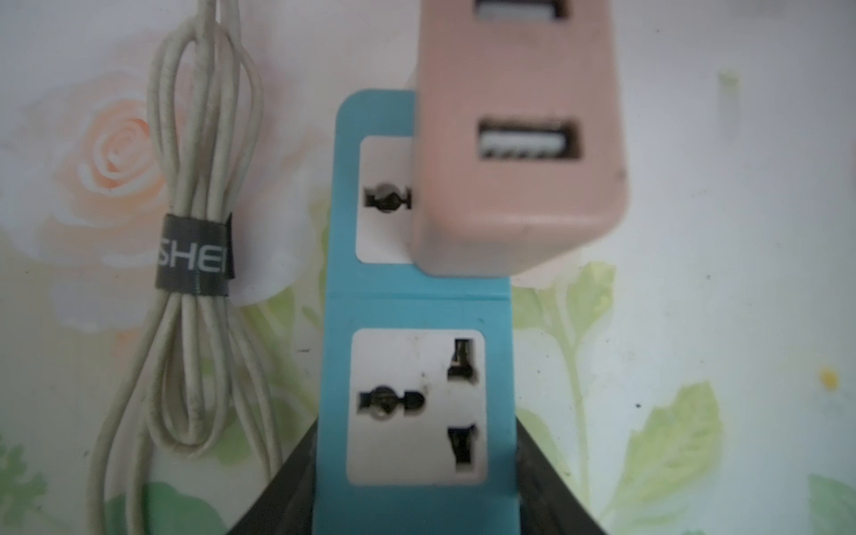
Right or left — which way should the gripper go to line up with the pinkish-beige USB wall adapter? Right.
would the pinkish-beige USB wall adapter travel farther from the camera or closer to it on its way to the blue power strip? Farther.
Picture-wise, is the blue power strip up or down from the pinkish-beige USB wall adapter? Down.
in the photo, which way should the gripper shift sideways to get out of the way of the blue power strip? Right.
